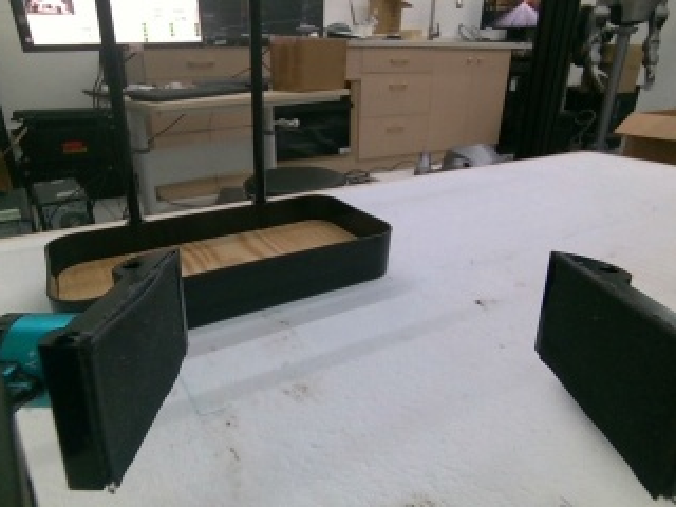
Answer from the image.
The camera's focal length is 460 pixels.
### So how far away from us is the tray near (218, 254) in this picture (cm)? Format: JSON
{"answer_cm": 30.6}

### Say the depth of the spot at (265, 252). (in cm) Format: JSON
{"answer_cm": 31.1}

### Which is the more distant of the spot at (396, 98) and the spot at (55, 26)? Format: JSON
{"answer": "spot at (396, 98)"}

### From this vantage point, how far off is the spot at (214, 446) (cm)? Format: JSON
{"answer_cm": 16.9}

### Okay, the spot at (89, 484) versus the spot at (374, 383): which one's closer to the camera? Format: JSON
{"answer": "spot at (89, 484)"}

